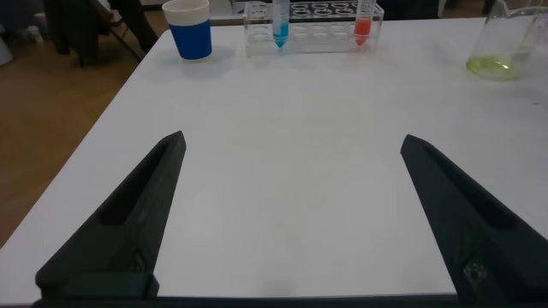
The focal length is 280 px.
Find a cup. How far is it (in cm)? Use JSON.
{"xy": [187, 12], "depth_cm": 42.9}
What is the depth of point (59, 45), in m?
1.98
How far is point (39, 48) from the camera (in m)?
2.44
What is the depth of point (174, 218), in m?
0.26
